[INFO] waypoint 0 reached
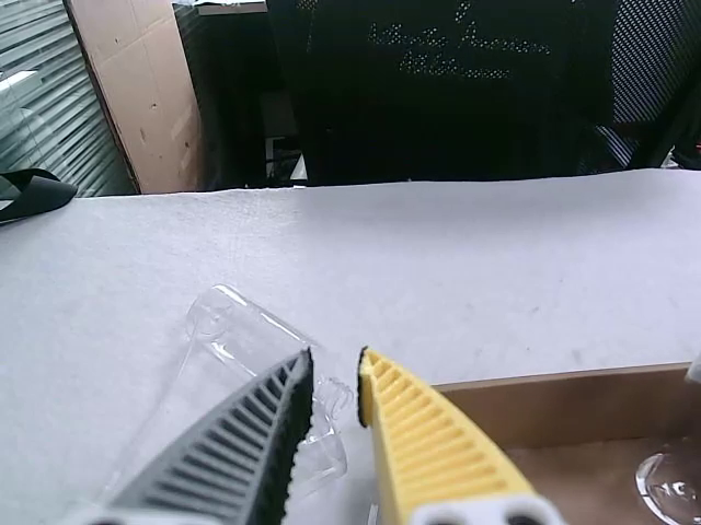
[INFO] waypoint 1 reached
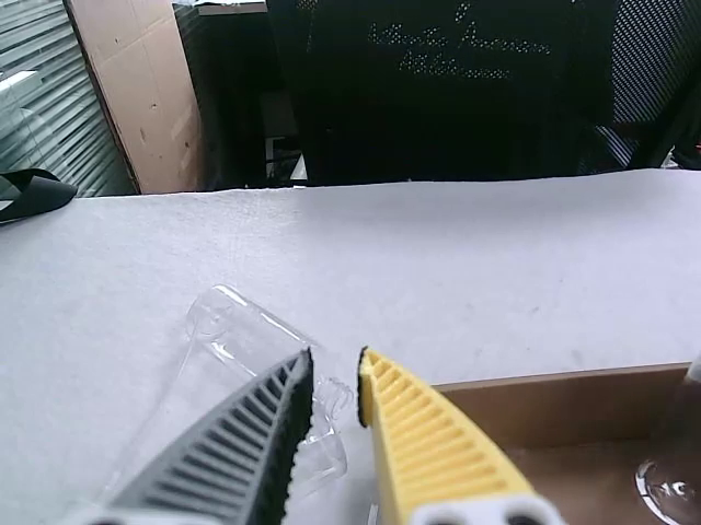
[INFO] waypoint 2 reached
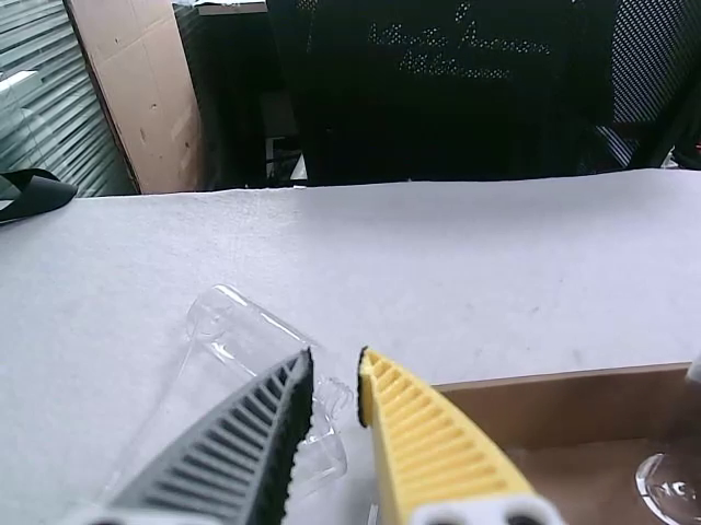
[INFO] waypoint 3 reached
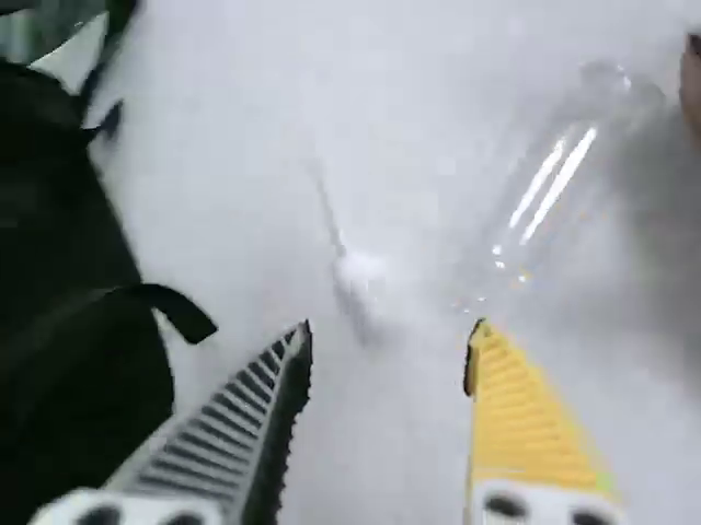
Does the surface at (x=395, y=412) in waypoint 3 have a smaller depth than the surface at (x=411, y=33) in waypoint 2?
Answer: yes
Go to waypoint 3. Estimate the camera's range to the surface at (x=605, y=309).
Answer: 201 millimeters
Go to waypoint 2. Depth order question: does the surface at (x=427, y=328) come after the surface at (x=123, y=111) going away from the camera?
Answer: no
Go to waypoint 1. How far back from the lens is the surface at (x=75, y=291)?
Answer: 359 millimeters
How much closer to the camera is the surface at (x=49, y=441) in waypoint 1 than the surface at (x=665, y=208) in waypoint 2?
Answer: 153 millimeters
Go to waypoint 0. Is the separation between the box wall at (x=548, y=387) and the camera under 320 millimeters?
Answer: yes
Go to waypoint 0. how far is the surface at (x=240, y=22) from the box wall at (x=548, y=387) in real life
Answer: 1288 millimeters
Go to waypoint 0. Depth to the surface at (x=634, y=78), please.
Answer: 487 millimeters
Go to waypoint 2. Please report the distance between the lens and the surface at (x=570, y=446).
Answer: 245 millimeters
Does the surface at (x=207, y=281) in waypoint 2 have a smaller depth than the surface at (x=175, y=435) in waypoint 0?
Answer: no
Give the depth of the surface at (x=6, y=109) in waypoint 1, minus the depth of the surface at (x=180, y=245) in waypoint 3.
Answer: 408 millimeters
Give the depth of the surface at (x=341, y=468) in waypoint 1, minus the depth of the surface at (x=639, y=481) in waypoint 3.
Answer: 58 millimeters
